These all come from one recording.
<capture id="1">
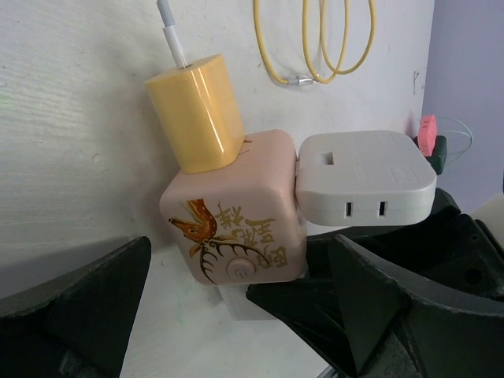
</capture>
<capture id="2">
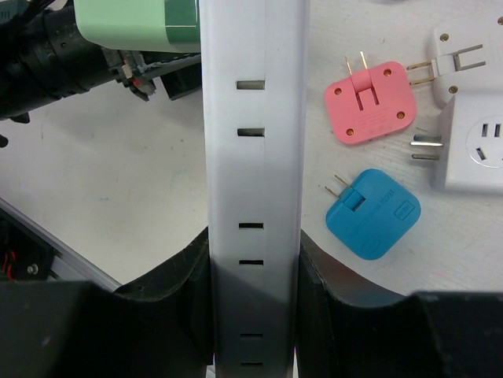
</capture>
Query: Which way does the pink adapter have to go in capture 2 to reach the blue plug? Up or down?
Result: down
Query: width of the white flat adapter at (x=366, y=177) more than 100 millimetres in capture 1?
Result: No.
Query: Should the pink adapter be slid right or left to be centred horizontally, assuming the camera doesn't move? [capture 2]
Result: left
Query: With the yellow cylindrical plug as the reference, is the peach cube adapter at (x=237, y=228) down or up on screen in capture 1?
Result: down
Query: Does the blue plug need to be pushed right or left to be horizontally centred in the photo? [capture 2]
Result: left
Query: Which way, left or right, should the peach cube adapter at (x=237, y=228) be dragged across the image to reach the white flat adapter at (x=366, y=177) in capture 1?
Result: right
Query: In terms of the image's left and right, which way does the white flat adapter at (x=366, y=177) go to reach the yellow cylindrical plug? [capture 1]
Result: left
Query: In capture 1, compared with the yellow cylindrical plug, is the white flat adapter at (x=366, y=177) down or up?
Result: down
